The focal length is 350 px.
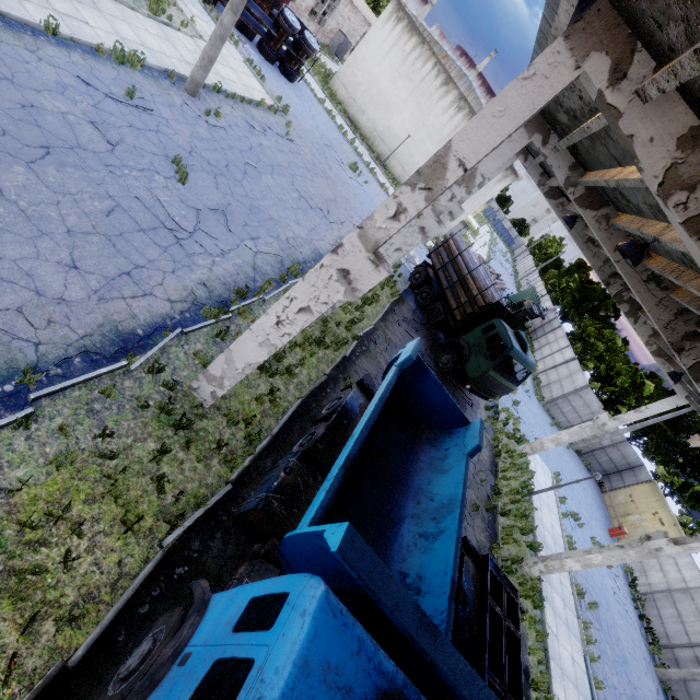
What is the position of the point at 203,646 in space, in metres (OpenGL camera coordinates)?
(-1.40, -2.84, -3.35)

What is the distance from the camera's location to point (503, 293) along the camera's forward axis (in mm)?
46438

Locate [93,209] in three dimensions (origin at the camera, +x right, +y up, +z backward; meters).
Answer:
(-5.65, 3.10, -7.71)

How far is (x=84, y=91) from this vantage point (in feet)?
30.6

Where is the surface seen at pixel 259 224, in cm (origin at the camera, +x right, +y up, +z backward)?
(-315, 437, -1222)

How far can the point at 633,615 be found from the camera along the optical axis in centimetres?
2012

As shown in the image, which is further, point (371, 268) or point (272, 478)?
point (272, 478)

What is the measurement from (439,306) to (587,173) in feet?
33.0

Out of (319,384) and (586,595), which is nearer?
(319,384)

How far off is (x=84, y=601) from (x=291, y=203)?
13.9 m

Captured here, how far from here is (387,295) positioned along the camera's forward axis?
17.4 m

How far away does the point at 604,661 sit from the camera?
14.6 m

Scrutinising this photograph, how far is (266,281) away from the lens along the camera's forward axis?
424 inches

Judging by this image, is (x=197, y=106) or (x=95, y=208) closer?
(x=95, y=208)

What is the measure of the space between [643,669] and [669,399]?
1350cm

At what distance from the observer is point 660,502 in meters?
26.0

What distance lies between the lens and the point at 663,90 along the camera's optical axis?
2812mm

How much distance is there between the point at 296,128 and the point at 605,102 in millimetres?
20331

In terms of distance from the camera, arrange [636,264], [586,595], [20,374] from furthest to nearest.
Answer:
[586,595], [636,264], [20,374]

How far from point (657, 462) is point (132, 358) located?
1497 inches

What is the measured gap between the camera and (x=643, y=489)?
2756 cm

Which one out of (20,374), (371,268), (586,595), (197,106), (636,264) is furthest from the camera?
(586,595)

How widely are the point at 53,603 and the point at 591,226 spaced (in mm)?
12259
